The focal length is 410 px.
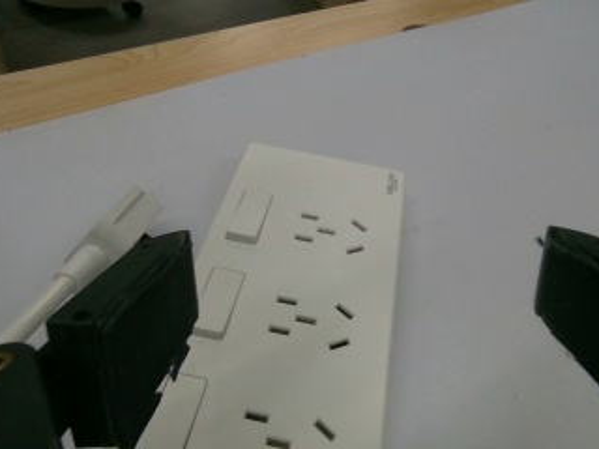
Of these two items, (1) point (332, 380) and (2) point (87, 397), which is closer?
(2) point (87, 397)

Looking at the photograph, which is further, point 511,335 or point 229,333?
point 511,335

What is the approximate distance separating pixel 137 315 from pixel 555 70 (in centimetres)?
37.6

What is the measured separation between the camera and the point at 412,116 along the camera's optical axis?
0.28m

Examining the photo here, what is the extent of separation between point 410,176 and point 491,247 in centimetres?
6.2

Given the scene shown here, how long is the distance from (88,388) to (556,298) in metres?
0.09

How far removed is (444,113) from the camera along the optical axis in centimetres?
28.1

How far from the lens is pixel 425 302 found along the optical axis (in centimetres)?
19.2

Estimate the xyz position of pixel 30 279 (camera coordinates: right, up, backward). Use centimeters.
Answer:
(-12.3, -2.5, -19.3)

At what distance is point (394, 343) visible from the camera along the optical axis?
18.0 cm

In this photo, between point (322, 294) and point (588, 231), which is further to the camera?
point (588, 231)

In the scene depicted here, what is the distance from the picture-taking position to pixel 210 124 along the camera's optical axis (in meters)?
0.26

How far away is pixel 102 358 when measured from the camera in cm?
6.3

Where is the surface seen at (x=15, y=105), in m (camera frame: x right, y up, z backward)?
(-0.199, 0.084, -0.296)

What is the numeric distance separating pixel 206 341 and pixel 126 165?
13.2cm

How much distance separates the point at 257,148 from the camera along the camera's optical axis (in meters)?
0.22

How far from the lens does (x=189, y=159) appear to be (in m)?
0.24
